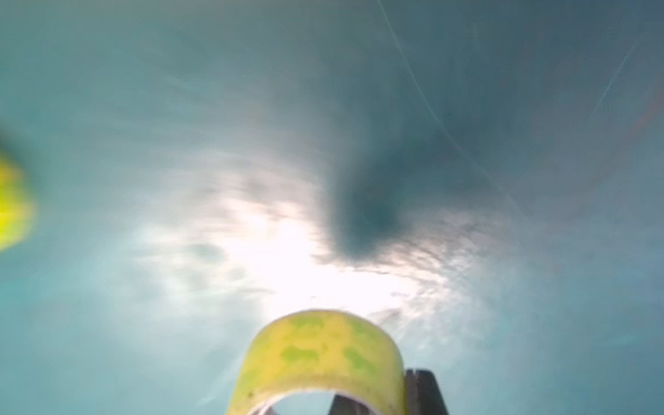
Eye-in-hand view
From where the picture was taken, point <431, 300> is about 5.5 inches away.
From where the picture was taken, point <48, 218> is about 5.7 inches away.
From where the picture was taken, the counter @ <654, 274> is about 5.1 inches away.
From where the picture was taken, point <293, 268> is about 5.6 inches away.
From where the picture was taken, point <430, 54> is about 4.6 inches away.
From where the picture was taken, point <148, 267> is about 5.8 inches away.
